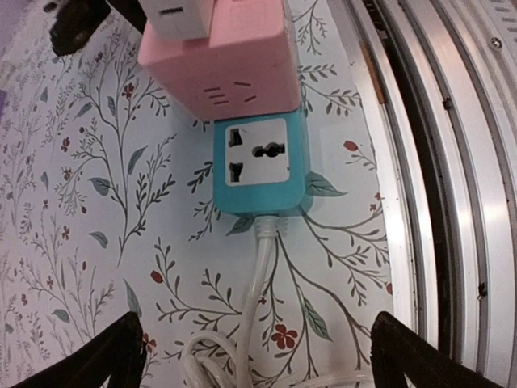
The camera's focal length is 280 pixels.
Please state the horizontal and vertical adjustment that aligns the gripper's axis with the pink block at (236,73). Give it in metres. left by 0.008 metres and up by 0.086 metres
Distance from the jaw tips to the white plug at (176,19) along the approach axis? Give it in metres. 0.031 metres
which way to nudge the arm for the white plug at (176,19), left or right left
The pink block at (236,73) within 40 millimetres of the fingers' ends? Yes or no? no
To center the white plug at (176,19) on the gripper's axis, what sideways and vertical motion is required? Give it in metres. left by 0.027 metres and up by 0.105 metres
